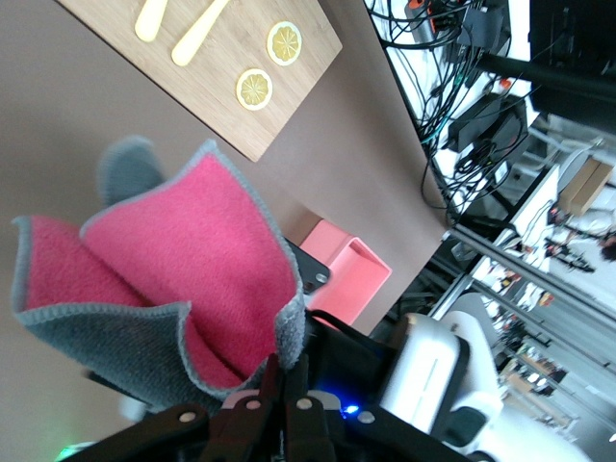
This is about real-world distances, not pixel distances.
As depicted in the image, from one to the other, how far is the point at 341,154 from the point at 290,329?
676 mm

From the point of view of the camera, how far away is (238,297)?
18.7cm

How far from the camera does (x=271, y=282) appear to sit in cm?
18.4

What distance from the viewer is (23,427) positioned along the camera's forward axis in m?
0.610

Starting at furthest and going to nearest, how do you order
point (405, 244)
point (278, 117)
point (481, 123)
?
point (405, 244) → point (481, 123) → point (278, 117)

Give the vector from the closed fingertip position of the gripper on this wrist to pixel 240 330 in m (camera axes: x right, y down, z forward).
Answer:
(-0.025, -0.015, 0.019)

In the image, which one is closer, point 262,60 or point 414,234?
point 262,60

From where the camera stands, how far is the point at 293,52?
56.7 cm

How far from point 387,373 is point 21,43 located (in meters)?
0.466

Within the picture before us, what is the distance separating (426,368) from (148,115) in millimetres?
464

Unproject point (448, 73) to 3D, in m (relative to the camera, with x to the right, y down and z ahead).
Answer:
(0.316, -0.373, 0.855)

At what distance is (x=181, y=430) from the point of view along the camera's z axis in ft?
0.339

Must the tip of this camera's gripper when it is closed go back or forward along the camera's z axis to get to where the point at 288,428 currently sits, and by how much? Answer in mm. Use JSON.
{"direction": "back", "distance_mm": 63}

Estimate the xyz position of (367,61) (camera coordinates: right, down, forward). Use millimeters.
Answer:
(106, -327, 698)

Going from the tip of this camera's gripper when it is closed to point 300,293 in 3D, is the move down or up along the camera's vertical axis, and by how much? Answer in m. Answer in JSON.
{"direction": "up", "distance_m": 0.039}

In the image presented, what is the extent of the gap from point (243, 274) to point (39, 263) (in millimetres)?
93

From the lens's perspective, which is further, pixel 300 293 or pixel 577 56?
pixel 577 56

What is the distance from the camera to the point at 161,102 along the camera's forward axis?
49.5 cm

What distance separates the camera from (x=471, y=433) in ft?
0.719

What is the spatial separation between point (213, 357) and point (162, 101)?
425 millimetres

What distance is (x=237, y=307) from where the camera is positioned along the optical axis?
18.6cm

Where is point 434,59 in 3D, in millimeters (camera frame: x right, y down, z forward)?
(268, -383, 805)

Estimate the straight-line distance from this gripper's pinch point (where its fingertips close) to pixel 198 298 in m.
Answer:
0.059

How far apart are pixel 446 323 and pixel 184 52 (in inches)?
17.29

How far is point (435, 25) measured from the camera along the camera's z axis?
71.2 cm

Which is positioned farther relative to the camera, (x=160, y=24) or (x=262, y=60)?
(x=262, y=60)

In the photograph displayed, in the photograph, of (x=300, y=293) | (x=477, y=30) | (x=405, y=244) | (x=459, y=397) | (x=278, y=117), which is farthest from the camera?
(x=405, y=244)
